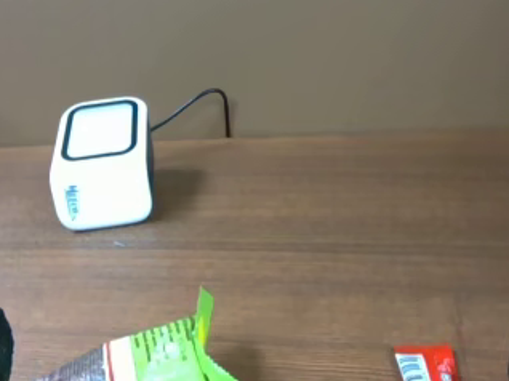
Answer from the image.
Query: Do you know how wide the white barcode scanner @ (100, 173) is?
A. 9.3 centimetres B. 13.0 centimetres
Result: A.
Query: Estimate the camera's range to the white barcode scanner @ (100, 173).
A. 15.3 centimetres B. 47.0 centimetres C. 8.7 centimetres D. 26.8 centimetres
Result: B.
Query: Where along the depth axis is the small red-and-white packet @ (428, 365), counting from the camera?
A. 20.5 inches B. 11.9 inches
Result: B.
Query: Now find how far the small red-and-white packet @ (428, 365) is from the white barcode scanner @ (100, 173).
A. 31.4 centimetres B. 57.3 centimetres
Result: A.
